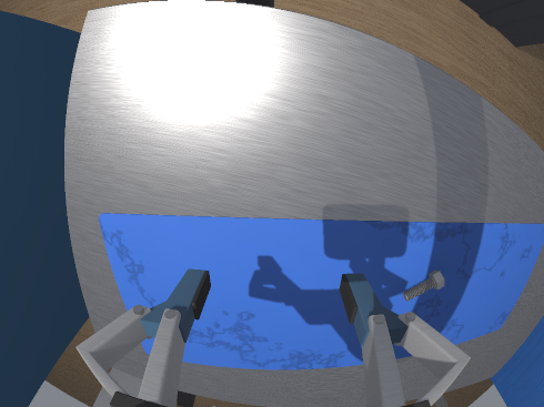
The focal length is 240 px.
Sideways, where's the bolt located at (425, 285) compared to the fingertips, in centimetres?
16.0 cm to the right, more or less.

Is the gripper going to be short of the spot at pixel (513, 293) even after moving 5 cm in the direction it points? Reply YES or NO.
YES

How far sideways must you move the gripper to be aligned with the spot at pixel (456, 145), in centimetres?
17.0 cm to the right, approximately.

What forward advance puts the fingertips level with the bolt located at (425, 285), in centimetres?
Approximately 7.9 cm.

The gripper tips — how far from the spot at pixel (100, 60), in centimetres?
Close to 23.6 cm.

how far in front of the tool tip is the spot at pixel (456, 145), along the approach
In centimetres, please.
9.5 cm more.

